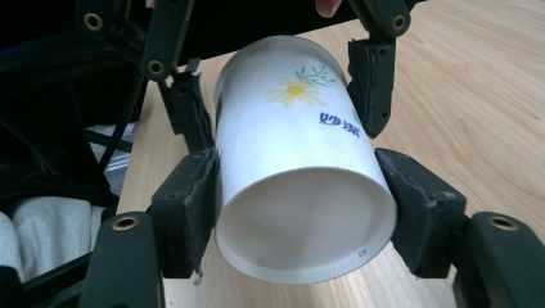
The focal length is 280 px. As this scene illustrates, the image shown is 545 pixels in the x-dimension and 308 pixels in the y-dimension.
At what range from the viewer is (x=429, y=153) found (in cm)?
25.2

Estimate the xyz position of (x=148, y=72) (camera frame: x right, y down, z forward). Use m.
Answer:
(-0.043, -0.029, 0.097)

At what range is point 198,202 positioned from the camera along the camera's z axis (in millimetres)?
72

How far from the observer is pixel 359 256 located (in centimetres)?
8.6

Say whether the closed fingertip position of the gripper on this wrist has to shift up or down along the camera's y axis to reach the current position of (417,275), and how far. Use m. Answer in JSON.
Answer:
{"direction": "down", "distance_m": 0.025}

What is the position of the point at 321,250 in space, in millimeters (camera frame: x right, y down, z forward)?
(16, 30, 86)

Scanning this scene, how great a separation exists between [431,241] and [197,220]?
60 mm

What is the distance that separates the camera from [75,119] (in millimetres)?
375

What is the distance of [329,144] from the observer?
73 millimetres

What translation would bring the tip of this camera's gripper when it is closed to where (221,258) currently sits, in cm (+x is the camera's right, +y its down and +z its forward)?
(-4.8, 7.4, 10.8)

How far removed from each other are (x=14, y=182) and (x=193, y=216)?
13.76 inches

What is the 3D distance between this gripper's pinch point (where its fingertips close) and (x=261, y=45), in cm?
5.5

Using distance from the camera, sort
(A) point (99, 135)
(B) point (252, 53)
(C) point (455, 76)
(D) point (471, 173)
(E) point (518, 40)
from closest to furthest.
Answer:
(B) point (252, 53) → (D) point (471, 173) → (C) point (455, 76) → (E) point (518, 40) → (A) point (99, 135)

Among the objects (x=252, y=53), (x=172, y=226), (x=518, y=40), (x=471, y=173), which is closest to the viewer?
(x=172, y=226)

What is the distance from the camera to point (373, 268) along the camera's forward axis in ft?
0.634

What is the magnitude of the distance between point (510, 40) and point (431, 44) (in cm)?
8.9

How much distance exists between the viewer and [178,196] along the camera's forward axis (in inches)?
2.58

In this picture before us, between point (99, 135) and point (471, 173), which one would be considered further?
point (99, 135)

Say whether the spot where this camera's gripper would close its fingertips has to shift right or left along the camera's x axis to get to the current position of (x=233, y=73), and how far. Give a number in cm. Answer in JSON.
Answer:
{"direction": "left", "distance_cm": 2.4}

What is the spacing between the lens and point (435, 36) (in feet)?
1.266

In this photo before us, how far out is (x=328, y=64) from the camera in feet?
0.369

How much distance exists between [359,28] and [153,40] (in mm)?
423

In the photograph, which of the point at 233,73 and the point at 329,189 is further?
the point at 233,73

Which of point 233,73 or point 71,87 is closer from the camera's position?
point 233,73

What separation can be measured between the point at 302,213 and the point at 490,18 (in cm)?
48.4

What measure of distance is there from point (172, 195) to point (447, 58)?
1.294 feet

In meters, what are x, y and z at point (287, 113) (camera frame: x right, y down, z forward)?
(0.005, -0.012, 0.081)
